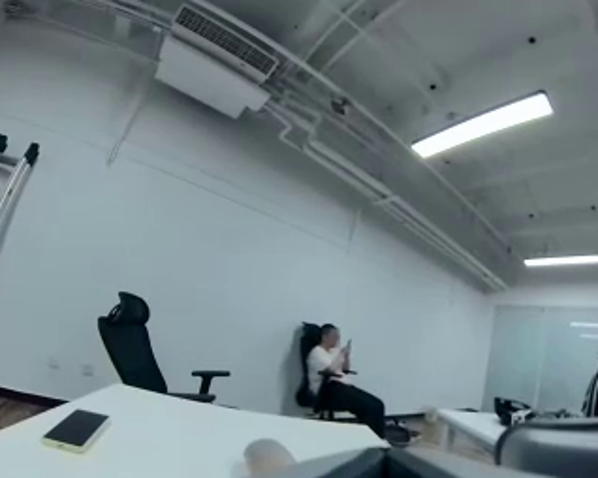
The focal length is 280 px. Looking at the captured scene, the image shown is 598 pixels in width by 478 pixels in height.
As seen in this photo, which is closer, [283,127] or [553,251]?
[283,127]

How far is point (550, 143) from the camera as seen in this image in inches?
92.92

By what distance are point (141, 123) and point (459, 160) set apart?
11.296 feet

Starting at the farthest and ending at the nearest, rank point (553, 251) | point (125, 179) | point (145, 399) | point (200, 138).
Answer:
1. point (553, 251)
2. point (200, 138)
3. point (125, 179)
4. point (145, 399)

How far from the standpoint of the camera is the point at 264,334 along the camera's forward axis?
8.390ft

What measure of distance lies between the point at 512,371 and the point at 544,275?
1.852 metres

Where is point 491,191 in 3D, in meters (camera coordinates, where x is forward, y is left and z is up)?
(3.497, -2.665, 0.814)

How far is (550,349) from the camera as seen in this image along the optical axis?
312.7cm

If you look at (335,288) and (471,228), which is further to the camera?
(471,228)

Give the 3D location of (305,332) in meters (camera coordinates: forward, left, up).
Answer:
(2.589, -0.041, -0.867)

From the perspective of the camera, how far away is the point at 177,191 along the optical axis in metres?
2.462

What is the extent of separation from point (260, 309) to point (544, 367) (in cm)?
443.0

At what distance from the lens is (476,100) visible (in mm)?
2357

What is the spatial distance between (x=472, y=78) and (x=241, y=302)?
287.3cm

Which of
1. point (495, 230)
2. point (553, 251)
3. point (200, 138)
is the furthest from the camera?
point (553, 251)

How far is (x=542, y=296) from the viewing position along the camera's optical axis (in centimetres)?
364.2

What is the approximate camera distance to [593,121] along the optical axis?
5.962 feet

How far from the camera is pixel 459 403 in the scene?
12.120 feet

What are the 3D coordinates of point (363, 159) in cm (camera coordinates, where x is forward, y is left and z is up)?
(317.8, -69.6, 91.6)

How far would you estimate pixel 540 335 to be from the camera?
11.049ft

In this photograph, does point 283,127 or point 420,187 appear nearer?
point 283,127

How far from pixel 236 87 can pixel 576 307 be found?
17.575 ft

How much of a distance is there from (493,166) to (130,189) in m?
3.852
